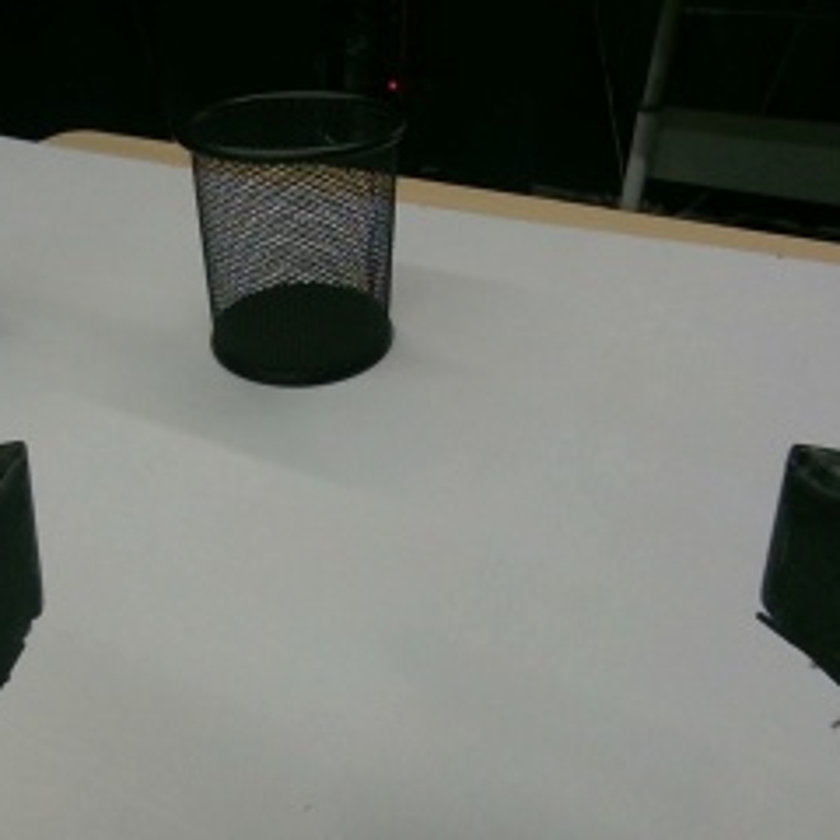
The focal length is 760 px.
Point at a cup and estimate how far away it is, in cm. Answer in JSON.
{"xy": [295, 225], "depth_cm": 28.0}
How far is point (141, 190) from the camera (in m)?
0.515
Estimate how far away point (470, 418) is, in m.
0.299
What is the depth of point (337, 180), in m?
0.273
